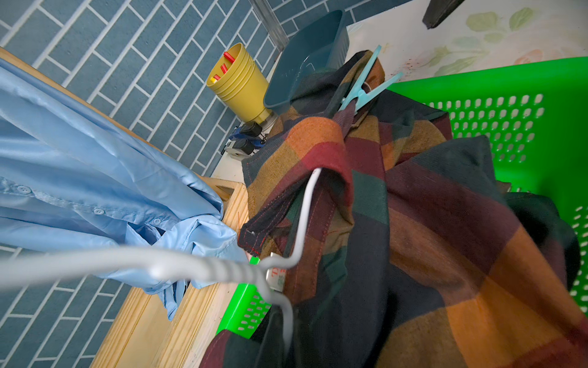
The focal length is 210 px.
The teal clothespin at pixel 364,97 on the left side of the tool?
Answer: no
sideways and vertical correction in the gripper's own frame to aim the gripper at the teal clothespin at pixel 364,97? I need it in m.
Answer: Move 0.060 m to the right and 0.080 m up.
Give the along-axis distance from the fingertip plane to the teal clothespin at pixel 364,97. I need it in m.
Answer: 0.113 m ahead.
